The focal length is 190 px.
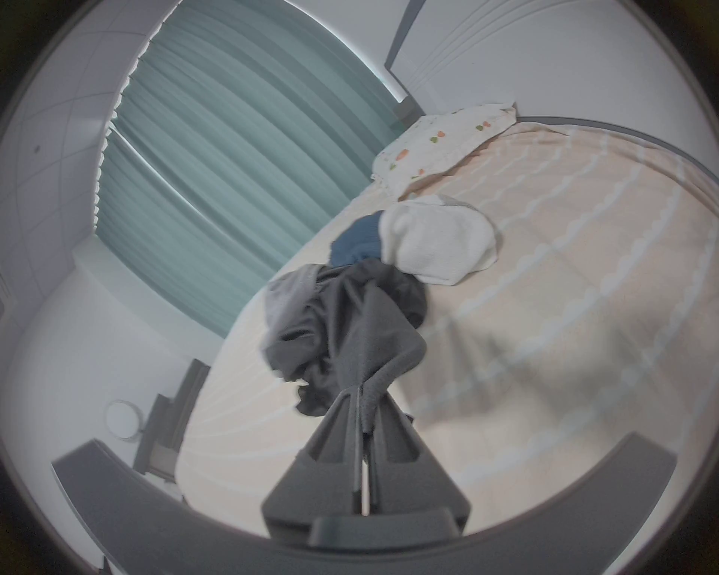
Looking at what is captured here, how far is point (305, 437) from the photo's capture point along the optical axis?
0.246 m

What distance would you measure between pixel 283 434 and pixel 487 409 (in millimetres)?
327

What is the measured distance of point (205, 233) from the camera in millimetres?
1470

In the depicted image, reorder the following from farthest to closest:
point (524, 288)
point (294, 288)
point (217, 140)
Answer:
point (217, 140), point (294, 288), point (524, 288)

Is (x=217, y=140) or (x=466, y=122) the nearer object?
(x=466, y=122)

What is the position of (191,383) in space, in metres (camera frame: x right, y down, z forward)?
(-2.110, 1.207, 1.820)

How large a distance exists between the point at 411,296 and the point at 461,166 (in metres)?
0.409

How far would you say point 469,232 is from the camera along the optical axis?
0.210m

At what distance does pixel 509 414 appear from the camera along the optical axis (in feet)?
0.378

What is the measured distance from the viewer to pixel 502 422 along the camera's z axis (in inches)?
4.53

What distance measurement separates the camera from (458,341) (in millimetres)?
192

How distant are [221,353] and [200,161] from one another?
4.901 feet

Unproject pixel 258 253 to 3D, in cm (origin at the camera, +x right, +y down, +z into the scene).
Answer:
(-92.0, -31.7, 164.0)

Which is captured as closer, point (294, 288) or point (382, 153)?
point (294, 288)

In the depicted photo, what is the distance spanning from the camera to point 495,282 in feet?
0.646

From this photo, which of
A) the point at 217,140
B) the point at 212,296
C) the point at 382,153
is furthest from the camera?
the point at 212,296

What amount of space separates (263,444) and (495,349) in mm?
434

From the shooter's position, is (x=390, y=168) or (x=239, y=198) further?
(x=239, y=198)

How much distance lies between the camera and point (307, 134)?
1.083 meters

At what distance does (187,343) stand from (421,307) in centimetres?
306.9

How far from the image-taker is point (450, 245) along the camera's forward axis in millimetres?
216

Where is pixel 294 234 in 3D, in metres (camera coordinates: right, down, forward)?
(-0.534, -0.449, 1.546)

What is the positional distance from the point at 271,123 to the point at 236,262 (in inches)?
49.52
